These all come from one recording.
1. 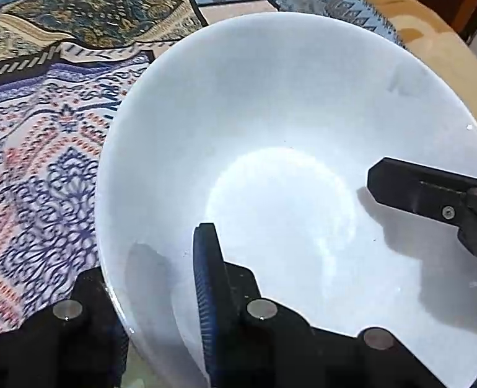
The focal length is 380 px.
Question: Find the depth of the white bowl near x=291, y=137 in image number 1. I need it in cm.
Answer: 13.9

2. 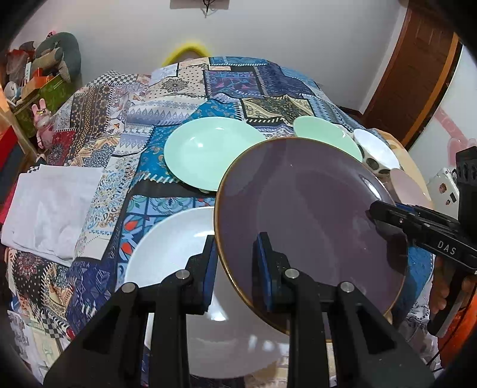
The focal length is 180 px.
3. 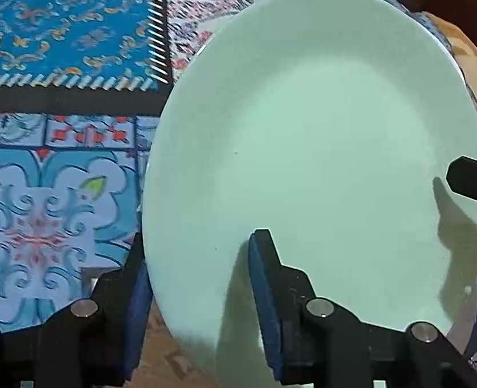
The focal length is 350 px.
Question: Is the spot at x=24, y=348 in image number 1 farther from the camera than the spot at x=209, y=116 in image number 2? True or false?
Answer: False.

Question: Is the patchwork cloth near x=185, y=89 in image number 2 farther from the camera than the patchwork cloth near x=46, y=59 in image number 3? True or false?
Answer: True.

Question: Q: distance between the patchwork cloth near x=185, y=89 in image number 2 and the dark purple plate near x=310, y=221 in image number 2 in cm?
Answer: 53.7

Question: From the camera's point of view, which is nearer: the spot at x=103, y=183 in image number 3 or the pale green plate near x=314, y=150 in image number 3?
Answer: pale green plate near x=314, y=150 in image number 3

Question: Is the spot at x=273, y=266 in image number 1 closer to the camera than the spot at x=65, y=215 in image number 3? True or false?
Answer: True.

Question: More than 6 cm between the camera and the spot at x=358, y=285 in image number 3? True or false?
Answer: True.

